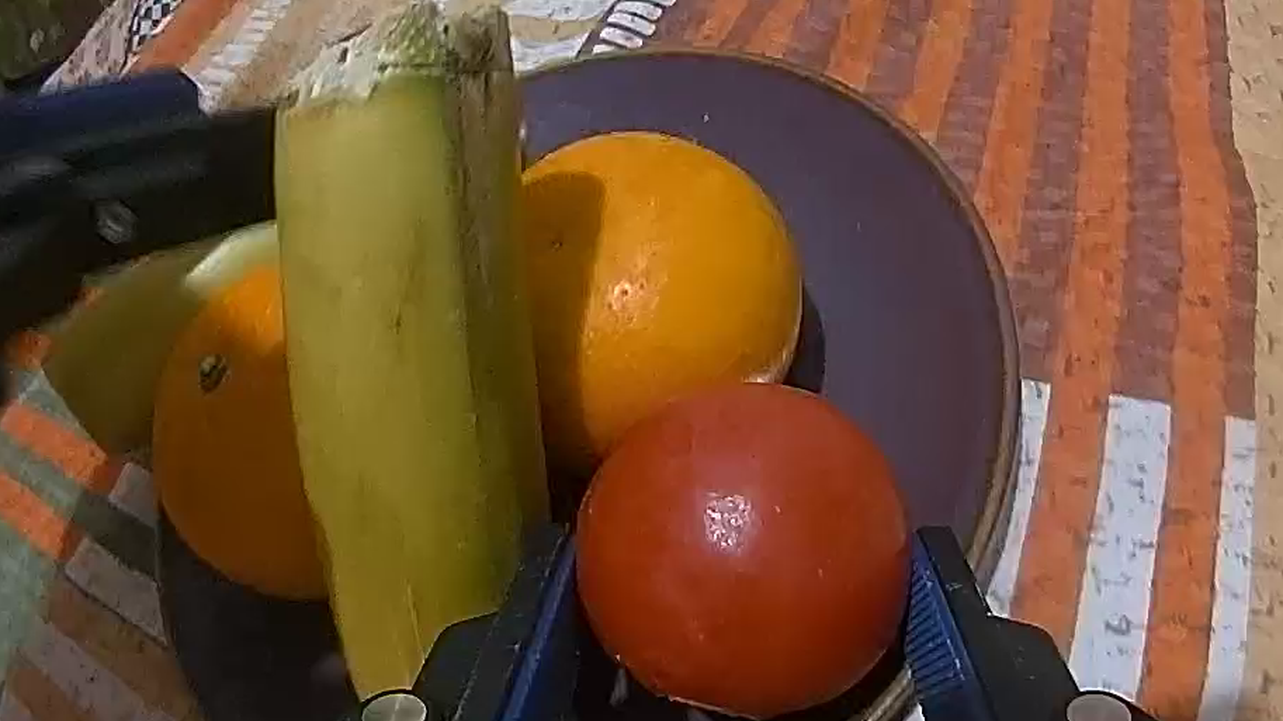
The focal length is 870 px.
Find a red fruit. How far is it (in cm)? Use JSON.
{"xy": [741, 541], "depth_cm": 9.5}
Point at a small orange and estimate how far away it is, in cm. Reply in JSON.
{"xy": [225, 453], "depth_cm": 13.3}
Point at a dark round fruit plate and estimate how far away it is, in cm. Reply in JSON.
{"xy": [904, 339], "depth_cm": 15.6}
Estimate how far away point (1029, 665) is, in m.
0.08
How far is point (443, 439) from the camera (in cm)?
10.6
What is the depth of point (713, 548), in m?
0.10
